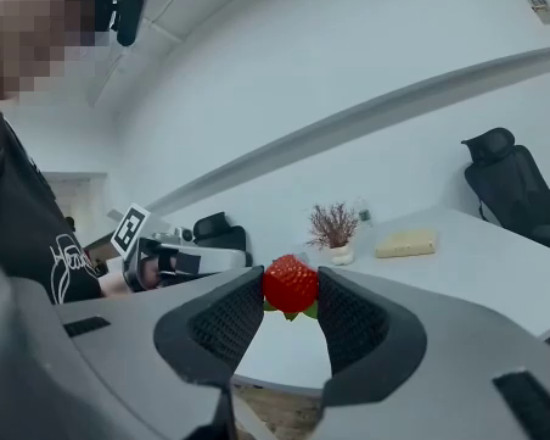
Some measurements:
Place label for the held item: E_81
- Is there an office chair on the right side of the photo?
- Yes, a black office chair is on the right side.
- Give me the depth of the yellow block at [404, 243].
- 588 mm
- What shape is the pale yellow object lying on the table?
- It is a flat, roughly rectangular block.
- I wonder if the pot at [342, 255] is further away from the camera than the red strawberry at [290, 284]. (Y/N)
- Y
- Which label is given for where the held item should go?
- The held item should go to the place labelled E_81.
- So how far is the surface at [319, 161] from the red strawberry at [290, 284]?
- 1154 mm
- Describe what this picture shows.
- A gripper holds a red strawberry in front of a white table with a potted plant and a pale yellow block, while a person in a dark top stands at the left holding a device with a square black-and-white marker.
